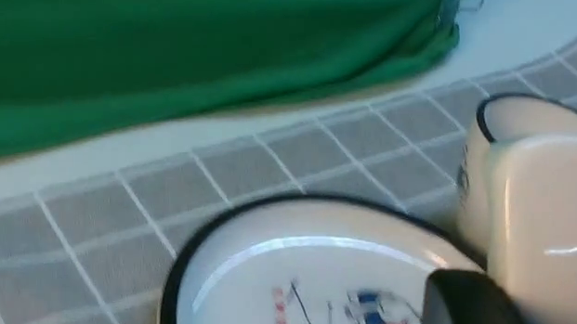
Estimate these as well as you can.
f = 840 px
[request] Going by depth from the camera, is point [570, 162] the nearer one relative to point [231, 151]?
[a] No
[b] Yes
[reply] b
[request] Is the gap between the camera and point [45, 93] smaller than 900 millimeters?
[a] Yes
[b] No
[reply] a
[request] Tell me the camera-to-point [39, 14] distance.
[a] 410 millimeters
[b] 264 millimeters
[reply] a
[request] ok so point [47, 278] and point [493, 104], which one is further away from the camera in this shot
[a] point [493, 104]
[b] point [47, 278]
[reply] a
